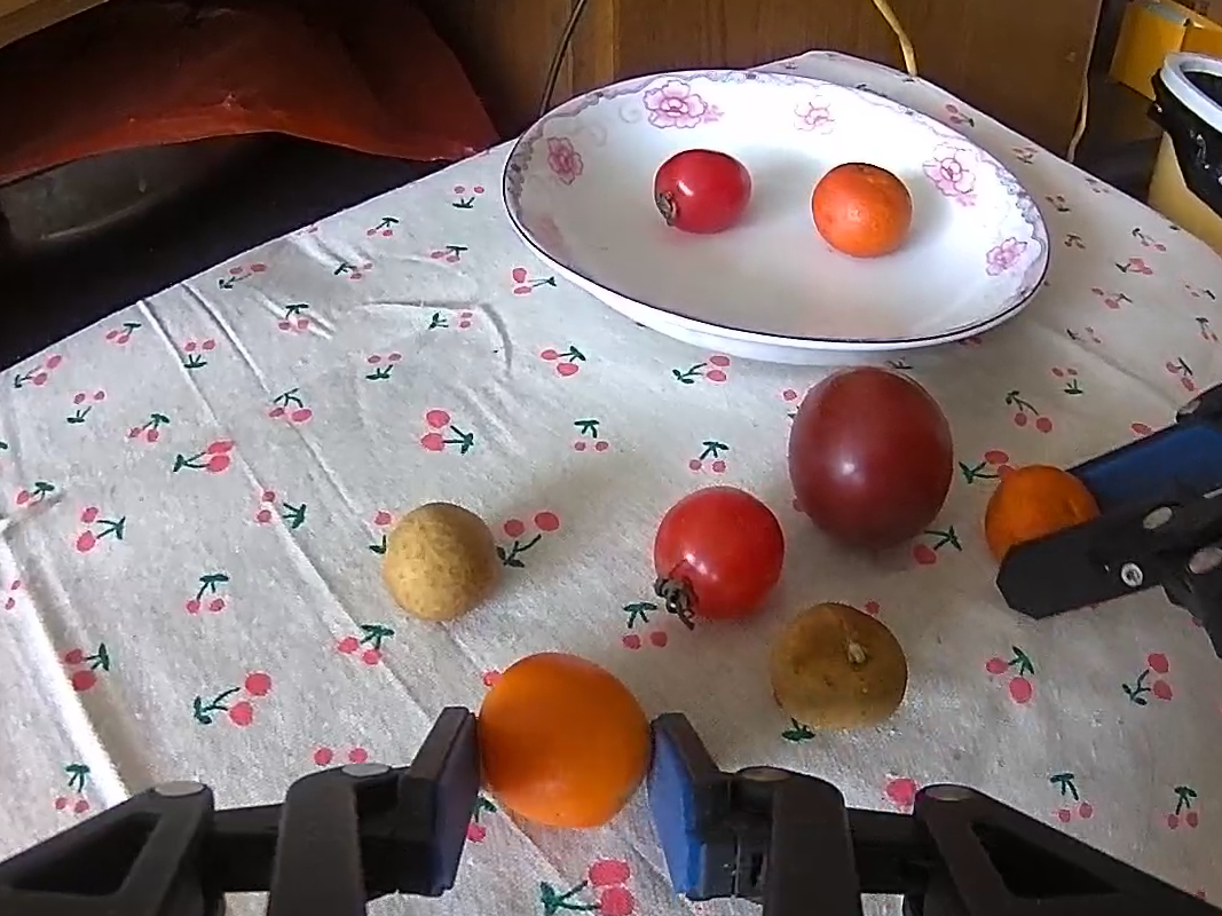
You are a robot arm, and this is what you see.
The paler longan at (x=440, y=562) — how wide is it in reality? I need it in centimeters. Just the number.
2.6

Depth-wise, the brown longan at (x=837, y=665) or the cherry-print tablecloth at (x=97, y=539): which comes first?
brown longan

